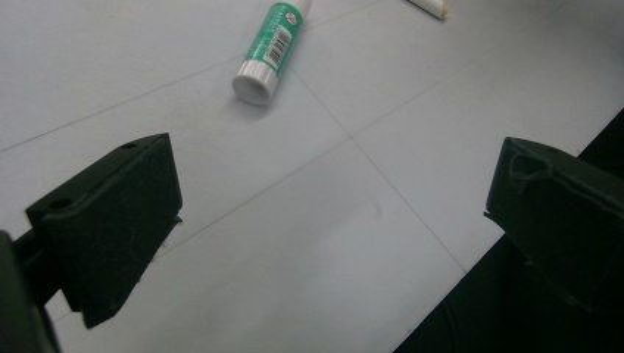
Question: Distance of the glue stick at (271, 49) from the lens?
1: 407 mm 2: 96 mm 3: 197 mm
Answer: 3

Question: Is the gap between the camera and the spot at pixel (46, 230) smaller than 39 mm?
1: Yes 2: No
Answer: 2

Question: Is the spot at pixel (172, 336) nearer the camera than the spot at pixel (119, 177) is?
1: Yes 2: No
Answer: 2

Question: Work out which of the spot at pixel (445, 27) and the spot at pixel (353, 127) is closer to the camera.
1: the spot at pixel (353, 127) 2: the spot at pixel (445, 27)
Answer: 1

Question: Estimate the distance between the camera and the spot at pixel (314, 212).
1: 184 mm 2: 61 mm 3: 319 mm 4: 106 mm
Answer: 1

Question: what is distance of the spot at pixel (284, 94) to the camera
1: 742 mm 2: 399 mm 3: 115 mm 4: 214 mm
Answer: 4

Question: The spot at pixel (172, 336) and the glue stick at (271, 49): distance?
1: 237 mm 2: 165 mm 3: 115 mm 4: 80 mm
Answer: 2

